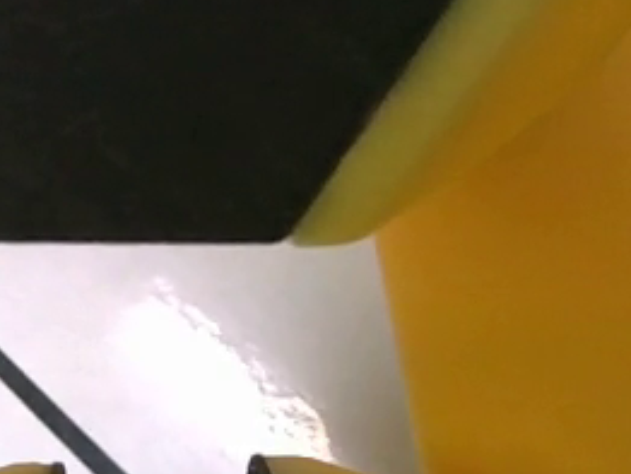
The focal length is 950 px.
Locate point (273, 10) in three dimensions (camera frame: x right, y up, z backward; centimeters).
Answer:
(-0.2, 1.2, -5.0)

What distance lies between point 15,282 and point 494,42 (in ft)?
0.324

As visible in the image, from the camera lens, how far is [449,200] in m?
0.107

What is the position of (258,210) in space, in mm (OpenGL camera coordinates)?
(-4, 2, -59)

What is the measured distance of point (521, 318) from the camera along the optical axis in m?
0.105

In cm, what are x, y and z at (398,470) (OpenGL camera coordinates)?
(0.9, -2.6, -11.3)

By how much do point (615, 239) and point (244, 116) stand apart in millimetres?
57

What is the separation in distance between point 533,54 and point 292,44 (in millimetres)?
17

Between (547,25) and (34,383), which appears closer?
(547,25)

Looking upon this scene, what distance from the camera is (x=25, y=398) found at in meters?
0.137

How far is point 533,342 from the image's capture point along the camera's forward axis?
0.344 feet

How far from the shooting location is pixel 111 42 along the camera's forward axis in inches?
1.91

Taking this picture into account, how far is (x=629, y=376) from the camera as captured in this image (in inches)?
3.99

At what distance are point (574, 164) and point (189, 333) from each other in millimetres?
51

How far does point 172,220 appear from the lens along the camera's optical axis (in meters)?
0.057

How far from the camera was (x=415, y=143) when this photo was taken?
5.9cm

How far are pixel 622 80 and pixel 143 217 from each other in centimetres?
5.9

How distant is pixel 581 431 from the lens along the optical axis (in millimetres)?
104

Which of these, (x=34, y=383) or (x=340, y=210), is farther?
(x=34, y=383)

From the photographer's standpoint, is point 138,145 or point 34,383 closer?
point 138,145

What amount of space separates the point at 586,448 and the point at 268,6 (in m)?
0.070
